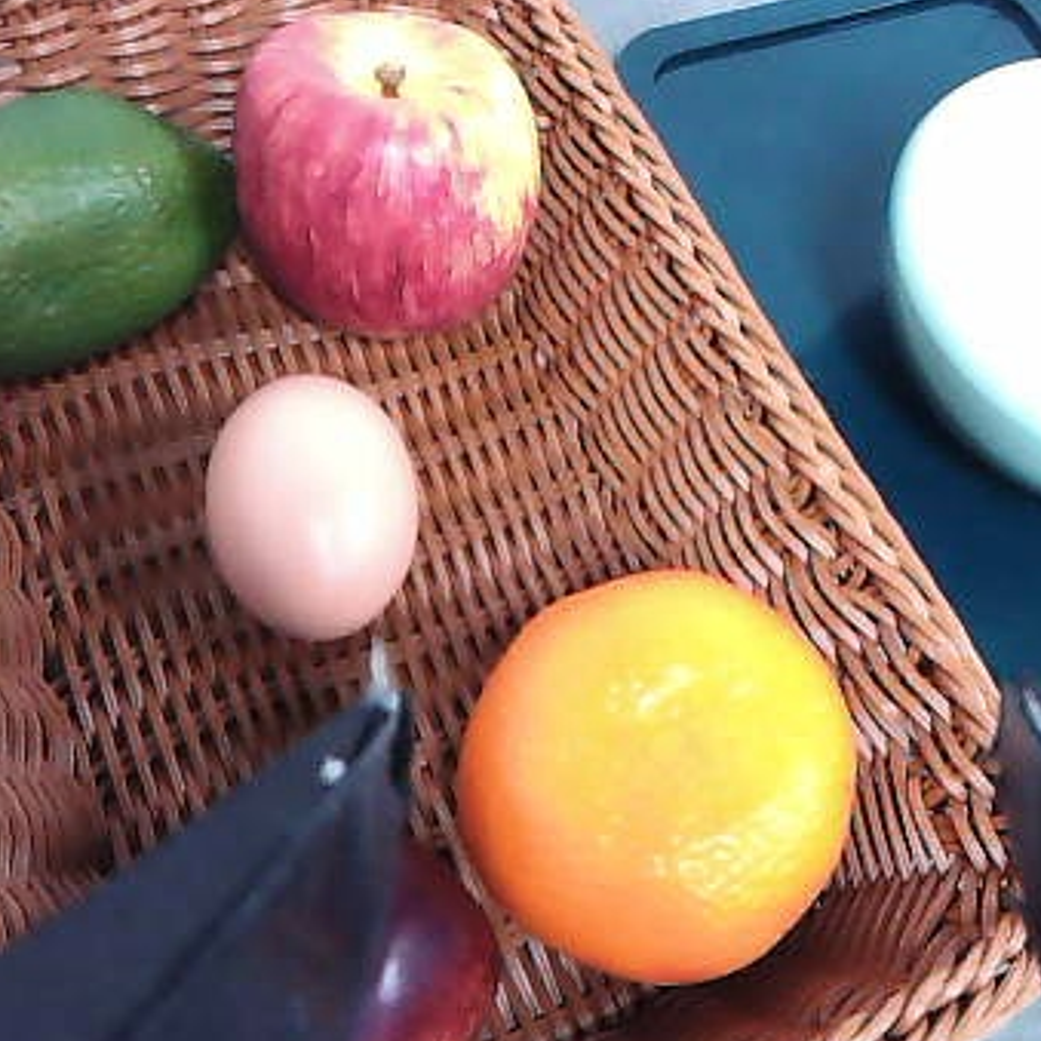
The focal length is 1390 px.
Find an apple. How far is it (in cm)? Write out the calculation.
Pixel: (388, 155)
Edge pixels: (386, 13), (386, 333)
Apparent size = 333 - 13 = 320 px
Real size ≈ 7.5 cm
Distance from the camera = focal length × real size / apparent size = 1390 × 7.5 / 320 = 32.6 cm
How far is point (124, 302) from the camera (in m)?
0.313
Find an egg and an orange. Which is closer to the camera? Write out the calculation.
Egg: pixel (314, 492), depth ≈ 28.9 cm
Orange: pixel (661, 747), depth ≈ 25.4 cm
Compare the depths: 25.4 < 28.9
Closer: orange
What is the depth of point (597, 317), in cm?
34.9
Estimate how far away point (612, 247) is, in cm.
34.6
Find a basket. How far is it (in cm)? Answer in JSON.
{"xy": [35, 670], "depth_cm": 29.1}
